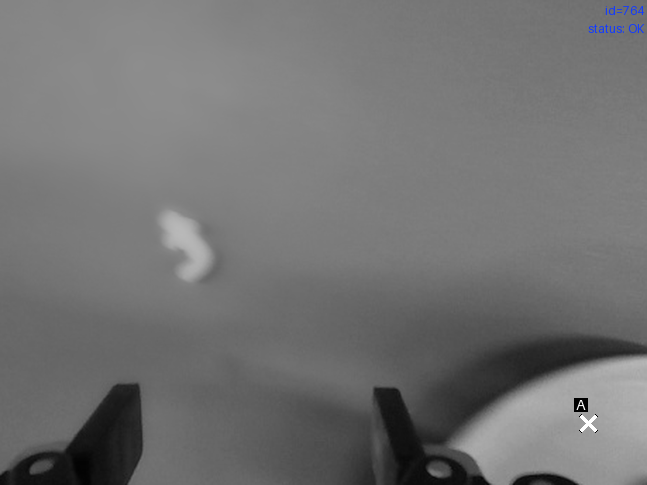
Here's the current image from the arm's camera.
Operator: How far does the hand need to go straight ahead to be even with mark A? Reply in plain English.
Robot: About 5.2cm along the axis.
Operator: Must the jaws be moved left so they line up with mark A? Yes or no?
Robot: no
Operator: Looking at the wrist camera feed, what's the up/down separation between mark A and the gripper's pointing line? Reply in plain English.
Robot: Should be 3.2cm down.
